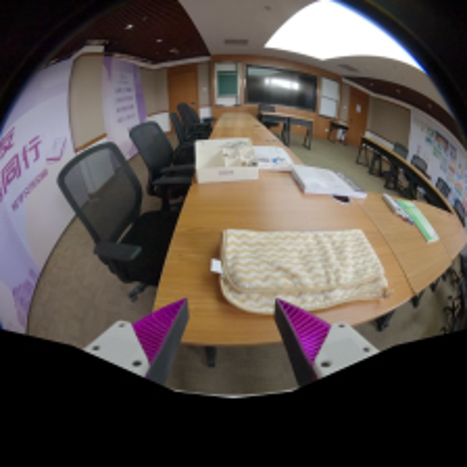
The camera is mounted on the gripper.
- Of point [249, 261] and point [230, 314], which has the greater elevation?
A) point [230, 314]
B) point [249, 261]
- B
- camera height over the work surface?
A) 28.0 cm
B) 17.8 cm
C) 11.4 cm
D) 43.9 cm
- A
